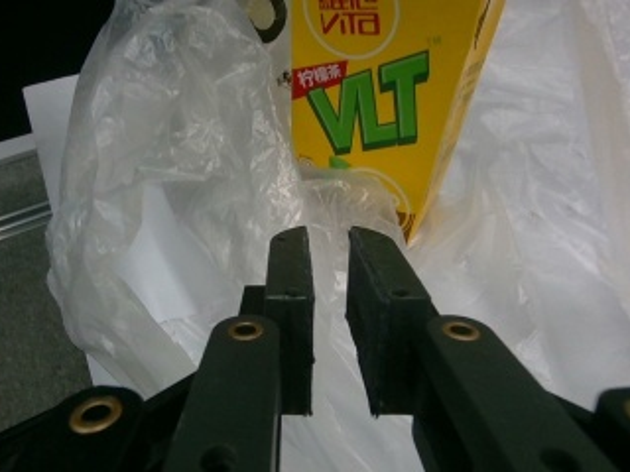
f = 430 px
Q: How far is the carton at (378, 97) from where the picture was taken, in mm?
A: Roughly 155 millimeters.
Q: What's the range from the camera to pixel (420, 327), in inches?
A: Depth: 3.0 inches.
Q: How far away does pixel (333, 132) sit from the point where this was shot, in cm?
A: Estimated at 17.6 centimeters.
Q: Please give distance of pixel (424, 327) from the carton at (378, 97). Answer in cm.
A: Somewhere around 10.5 centimeters.
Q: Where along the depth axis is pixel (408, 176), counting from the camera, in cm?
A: I'd estimate 17.1 centimeters.
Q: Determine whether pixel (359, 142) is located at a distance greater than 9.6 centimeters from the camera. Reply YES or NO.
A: YES.
